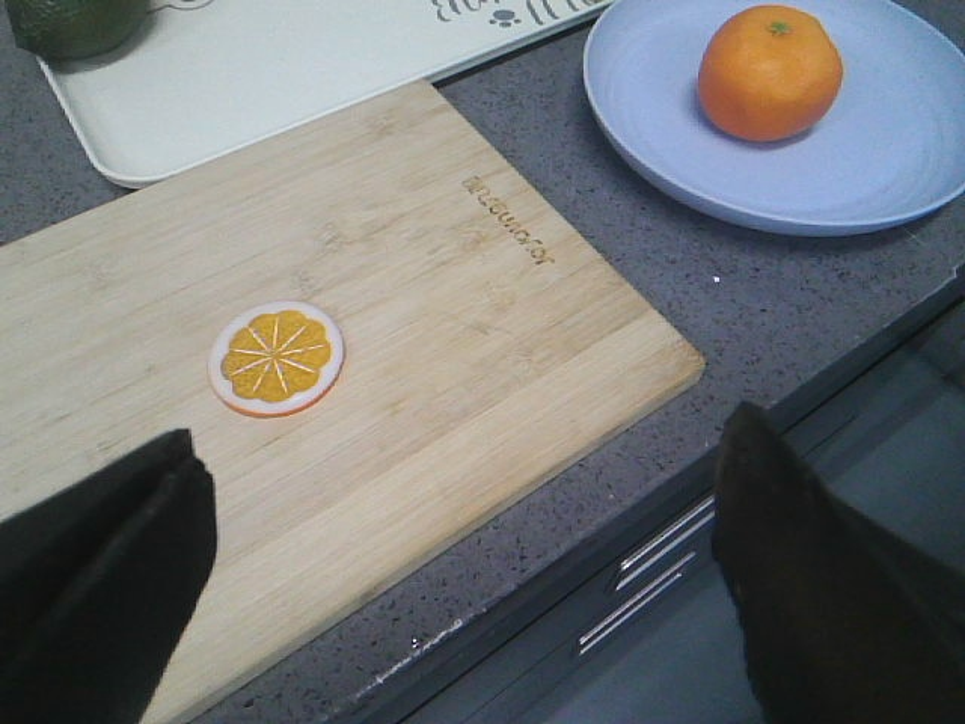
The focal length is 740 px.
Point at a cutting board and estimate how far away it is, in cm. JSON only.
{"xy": [501, 347], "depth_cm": 33.2}
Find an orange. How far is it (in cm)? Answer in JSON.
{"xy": [772, 71], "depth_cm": 37.9}
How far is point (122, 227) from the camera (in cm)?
36.6
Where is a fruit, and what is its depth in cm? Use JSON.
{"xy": [276, 358], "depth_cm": 32.2}
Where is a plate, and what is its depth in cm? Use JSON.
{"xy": [879, 165], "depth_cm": 40.9}
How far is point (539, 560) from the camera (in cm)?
29.3
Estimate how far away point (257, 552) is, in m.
0.278
